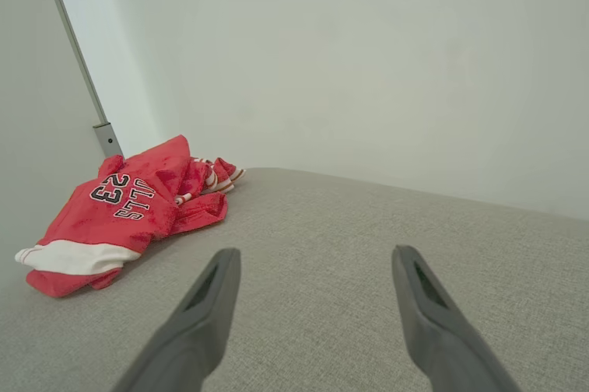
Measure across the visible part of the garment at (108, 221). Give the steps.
Actual span ≈ 20.8 cm
Endpoints: (31, 266), (210, 162)
Apparent span = √((210 − 31)² + (266 − 162)²) = 207 px
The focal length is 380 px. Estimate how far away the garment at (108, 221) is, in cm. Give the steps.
Distance from the camera = focal length × actual span / apparent span = 380 × 20.8 / 207 = 38.2 cm
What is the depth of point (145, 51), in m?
0.951
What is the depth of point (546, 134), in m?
0.478
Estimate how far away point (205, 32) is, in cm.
78.7
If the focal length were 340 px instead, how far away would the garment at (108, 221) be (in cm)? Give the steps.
Distance from the camera = focal length × actual span / apparent span = 340 × 20.8 / 207 = 34.2 cm
